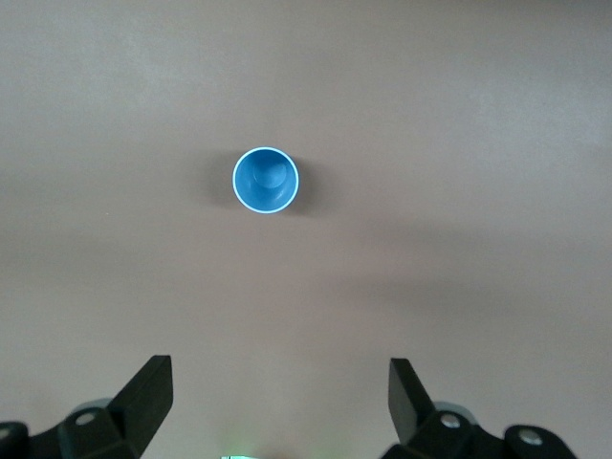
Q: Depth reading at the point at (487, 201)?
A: It's about 21.9 inches away.
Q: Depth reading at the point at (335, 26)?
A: It's about 19.3 inches away.
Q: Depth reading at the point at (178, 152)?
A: It's about 20.8 inches away.
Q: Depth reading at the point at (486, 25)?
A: It's about 19.4 inches away.
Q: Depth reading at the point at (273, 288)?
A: It's about 23.1 inches away.
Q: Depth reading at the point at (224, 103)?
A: It's about 20.2 inches away.
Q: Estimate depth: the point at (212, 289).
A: 23.0 inches, roughly.
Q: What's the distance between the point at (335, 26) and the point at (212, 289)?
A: Somewhere around 16.6 inches.
